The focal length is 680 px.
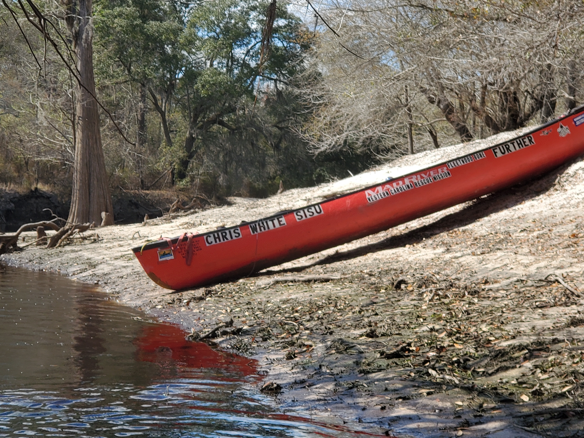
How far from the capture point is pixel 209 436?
419 cm

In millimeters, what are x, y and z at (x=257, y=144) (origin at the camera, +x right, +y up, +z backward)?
(-1856, 3994, -36609)

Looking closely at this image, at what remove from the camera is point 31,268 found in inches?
546

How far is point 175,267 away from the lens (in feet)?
31.6

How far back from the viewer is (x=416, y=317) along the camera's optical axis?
6.47 m

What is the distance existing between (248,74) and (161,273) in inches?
1021

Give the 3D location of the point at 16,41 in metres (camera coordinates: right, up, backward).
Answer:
(-12.42, 8.01, -31.29)

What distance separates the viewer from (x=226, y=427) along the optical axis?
4.35 metres

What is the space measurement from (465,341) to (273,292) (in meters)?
3.70

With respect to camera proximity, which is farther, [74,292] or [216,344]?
[74,292]

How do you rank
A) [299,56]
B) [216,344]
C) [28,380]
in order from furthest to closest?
[299,56], [216,344], [28,380]

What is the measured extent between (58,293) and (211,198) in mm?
22828

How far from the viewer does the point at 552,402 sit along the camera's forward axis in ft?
13.5

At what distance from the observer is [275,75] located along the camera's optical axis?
116 feet

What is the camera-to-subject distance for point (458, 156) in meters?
15.8

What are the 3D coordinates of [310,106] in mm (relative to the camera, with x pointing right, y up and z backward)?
(890, 5366, -32309)

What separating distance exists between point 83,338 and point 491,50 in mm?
10597

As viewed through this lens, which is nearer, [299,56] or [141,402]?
[141,402]

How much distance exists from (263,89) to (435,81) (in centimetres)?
2014

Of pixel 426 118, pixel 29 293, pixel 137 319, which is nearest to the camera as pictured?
pixel 137 319

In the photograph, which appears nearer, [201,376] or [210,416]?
[210,416]

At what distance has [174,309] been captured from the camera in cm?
891

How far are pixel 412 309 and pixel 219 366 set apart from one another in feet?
6.83
